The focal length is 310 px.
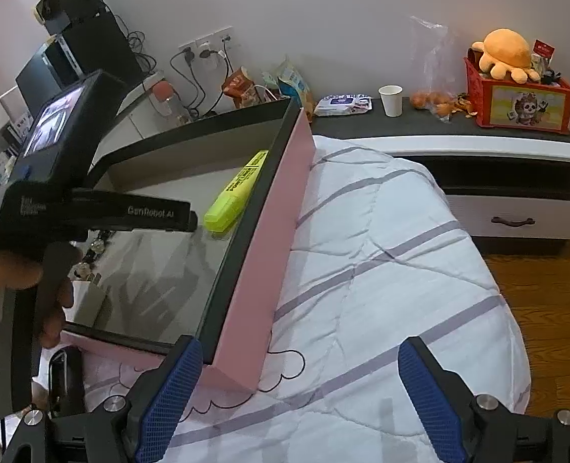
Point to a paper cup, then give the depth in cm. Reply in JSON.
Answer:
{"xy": [391, 101], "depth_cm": 85.2}

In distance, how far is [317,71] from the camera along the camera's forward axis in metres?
0.99

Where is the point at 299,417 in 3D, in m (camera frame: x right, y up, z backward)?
(0.007, -0.093, -0.136)

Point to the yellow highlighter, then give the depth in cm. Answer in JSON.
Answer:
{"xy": [236, 193], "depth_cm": 25.3}

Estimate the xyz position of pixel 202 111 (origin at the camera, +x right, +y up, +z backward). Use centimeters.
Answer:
(-34.6, 51.1, -121.2)

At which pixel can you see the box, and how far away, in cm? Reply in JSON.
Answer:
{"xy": [274, 238], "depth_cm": 19.3}

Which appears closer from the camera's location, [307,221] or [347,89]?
[307,221]

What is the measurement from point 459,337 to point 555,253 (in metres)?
1.10

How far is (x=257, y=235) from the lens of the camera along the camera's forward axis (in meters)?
0.17

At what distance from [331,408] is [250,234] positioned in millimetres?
100

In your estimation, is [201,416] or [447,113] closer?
[201,416]

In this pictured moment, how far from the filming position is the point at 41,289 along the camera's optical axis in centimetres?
13.6

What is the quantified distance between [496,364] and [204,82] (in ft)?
4.15

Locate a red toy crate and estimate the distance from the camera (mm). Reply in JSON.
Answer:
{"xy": [521, 102], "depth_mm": 630}

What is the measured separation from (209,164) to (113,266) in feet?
0.48

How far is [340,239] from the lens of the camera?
207mm

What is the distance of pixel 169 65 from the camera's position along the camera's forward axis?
1.08 m

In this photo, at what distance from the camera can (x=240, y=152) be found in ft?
1.02

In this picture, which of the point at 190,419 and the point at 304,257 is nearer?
the point at 190,419

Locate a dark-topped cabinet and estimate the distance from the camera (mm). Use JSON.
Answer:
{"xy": [481, 137], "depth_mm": 713}

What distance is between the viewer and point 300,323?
0.17m

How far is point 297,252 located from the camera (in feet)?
0.70
